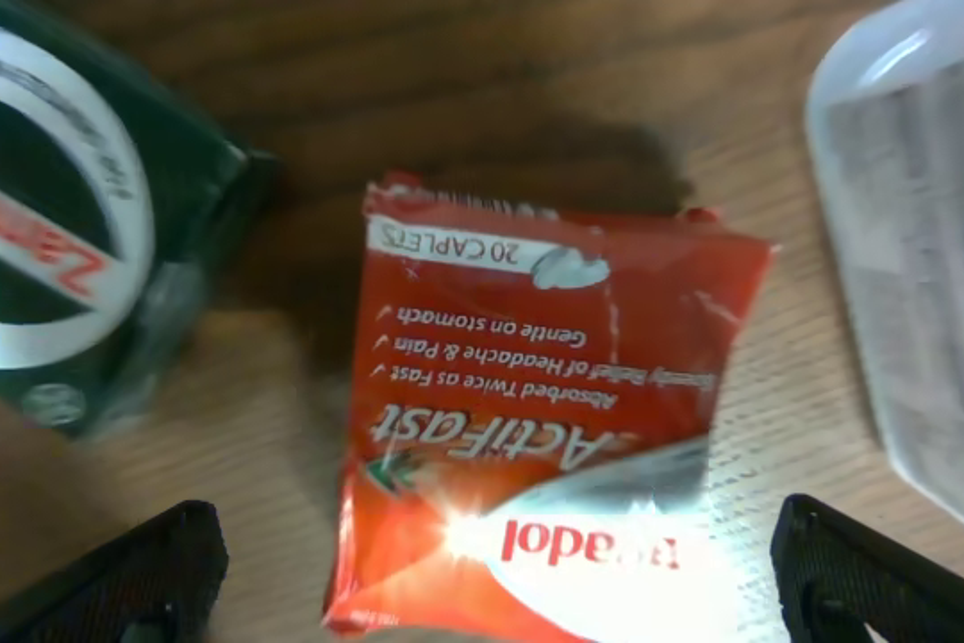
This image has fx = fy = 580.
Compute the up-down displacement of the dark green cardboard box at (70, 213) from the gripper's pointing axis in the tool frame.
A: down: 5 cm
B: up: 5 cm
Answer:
B: up: 5 cm
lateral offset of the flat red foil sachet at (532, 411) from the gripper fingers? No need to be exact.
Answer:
right: 1 cm
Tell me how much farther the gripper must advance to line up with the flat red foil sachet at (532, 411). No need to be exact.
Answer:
1 cm
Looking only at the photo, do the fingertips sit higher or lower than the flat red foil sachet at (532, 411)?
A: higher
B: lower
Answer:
B: lower
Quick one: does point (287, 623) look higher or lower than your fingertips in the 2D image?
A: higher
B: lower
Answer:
B: lower
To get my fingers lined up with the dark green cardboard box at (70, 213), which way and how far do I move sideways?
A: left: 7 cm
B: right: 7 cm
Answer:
A: left: 7 cm
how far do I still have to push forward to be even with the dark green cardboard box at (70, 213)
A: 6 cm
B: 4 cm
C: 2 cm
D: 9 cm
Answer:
C: 2 cm
